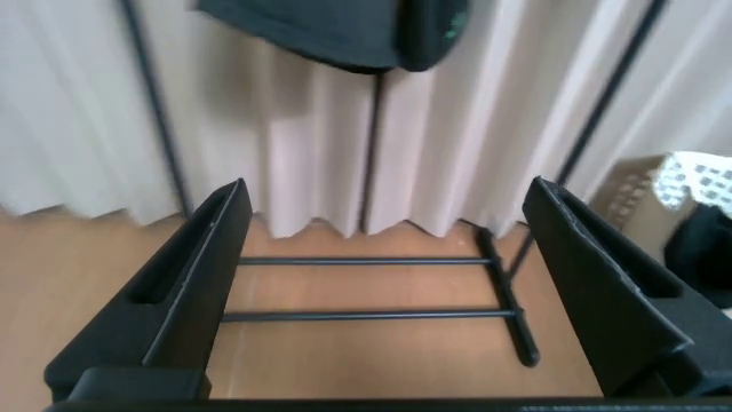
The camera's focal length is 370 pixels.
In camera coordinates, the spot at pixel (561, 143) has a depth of 38.8 inches.
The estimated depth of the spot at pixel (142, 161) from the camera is 36.5 inches.
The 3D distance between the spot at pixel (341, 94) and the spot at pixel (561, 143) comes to 23.7 inches.
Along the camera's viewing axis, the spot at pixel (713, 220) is 29.7 inches out.
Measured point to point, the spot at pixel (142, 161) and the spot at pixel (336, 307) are 23.9 inches apart.
